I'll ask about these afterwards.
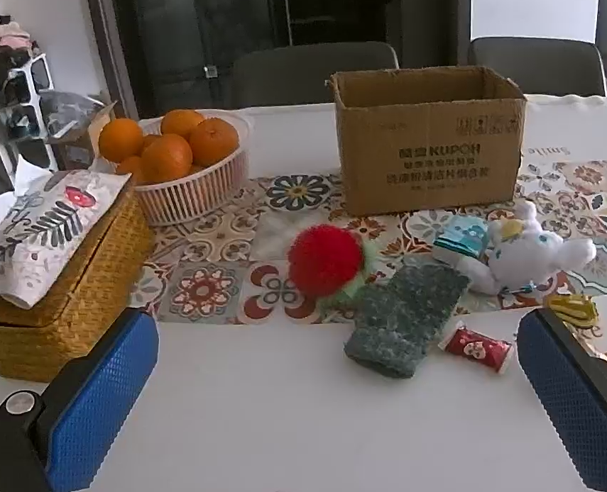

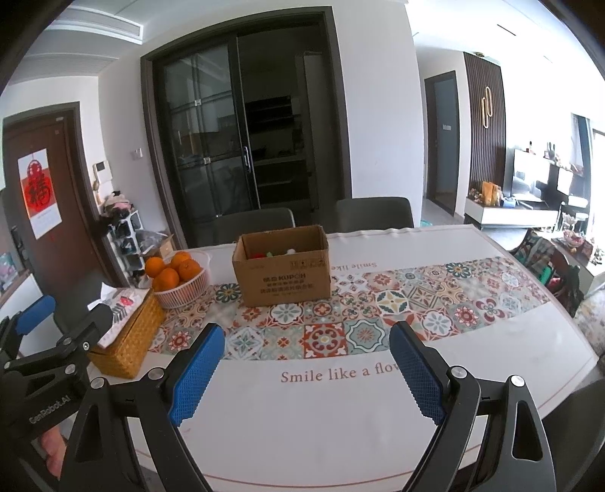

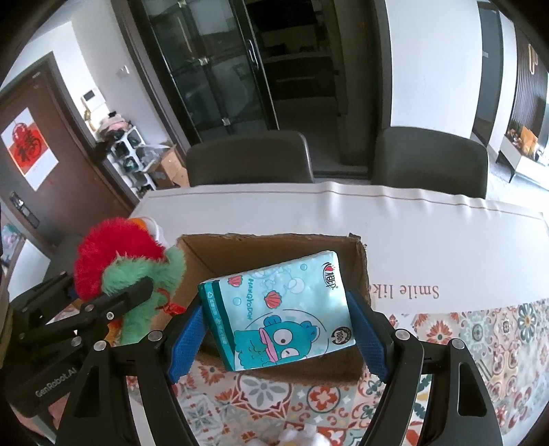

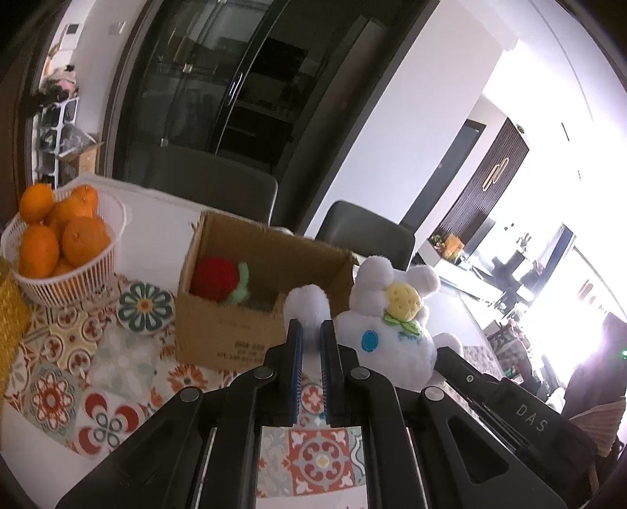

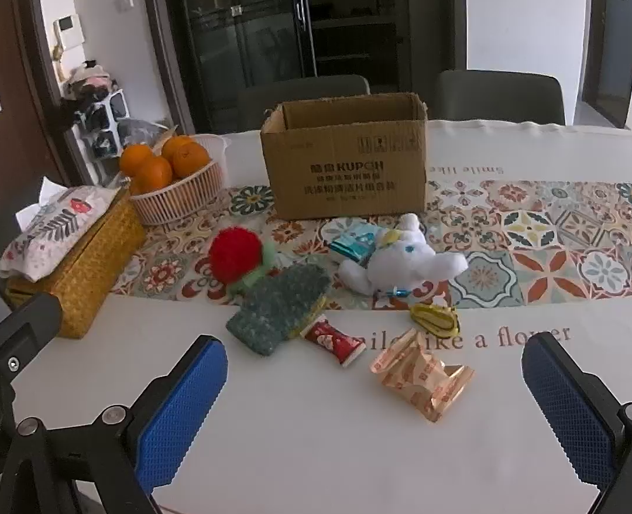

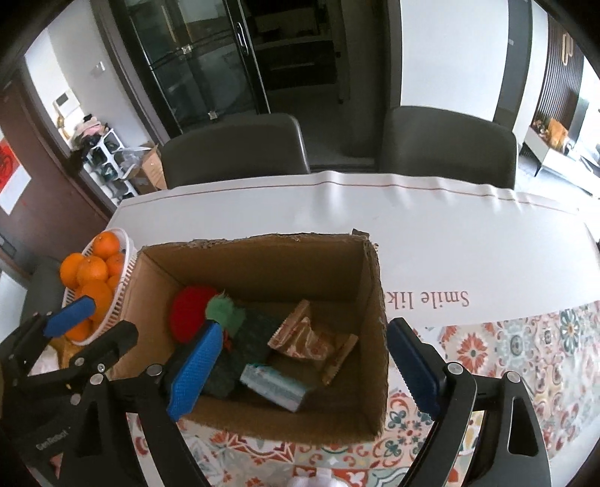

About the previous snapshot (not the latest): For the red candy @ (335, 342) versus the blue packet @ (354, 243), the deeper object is the blue packet.
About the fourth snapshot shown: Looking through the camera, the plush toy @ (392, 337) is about 13.3 centimeters away.
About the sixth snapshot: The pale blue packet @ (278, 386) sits 20.3 centimeters from the camera.
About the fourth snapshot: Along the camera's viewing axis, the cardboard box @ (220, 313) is 21.0 centimeters out.
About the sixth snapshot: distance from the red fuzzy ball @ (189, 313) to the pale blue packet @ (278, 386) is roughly 12.3 centimeters
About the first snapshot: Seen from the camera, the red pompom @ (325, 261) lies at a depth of 43.5 centimeters.
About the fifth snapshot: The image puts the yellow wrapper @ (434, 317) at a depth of 38.2 centimeters.
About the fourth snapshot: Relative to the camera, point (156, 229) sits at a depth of 43.4 centimeters.
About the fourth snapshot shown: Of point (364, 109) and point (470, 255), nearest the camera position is point (364, 109).
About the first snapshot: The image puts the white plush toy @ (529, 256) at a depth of 40.1 centimeters.
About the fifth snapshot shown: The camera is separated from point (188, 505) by 27.4 centimeters.
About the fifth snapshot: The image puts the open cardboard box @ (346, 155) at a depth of 48.6 centimeters.
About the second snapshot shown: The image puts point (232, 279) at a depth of 74.8 centimeters.
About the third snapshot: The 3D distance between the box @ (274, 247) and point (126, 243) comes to 16.7 centimeters.
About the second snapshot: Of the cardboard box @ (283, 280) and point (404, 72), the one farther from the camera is point (404, 72).
